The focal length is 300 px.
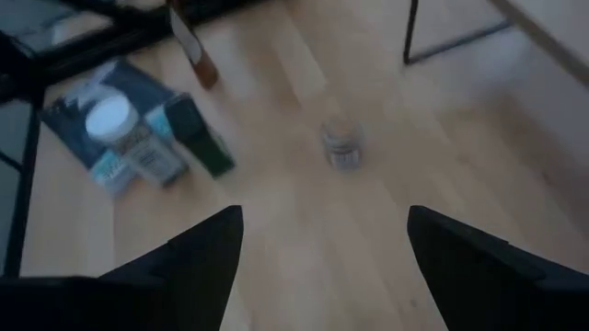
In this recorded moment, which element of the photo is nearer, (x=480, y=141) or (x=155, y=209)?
(x=480, y=141)

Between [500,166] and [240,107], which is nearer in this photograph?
[500,166]

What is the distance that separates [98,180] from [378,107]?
1.149 feet

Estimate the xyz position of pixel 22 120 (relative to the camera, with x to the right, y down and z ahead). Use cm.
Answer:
(-44.5, -7.2, 47.7)

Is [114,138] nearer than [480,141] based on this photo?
Yes

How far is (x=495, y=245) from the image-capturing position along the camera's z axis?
7.3 cm

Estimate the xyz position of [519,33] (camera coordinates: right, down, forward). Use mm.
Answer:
(275, -163, 364)

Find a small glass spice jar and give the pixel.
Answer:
[342,145]

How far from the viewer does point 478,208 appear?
0.279m

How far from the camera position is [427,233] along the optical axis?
0.091 meters

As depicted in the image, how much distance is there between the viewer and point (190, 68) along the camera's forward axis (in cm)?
45.3

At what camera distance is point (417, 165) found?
31.0cm

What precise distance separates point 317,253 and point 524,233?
185 millimetres

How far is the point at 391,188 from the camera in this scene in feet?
0.999

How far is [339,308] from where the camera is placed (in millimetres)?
263

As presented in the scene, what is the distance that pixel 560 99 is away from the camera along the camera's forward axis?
0.314 m

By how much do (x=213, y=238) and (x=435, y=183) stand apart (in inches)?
10.69

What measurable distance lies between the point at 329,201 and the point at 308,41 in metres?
0.248
